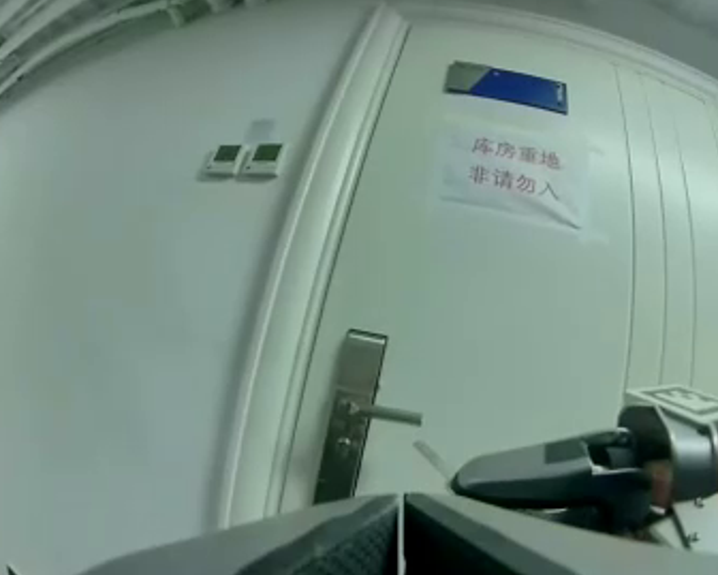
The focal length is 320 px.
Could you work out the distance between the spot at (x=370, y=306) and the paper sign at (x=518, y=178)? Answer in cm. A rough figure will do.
I get 36cm.
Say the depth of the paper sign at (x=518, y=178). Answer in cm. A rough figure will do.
Somewhere near 56cm.
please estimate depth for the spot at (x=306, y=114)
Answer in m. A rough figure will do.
Somewhere near 0.70m.
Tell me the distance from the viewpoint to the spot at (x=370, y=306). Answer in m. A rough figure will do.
0.54m, roughly.
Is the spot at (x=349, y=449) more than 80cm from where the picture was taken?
no
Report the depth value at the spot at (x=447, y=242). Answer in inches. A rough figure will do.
I'd say 21in.
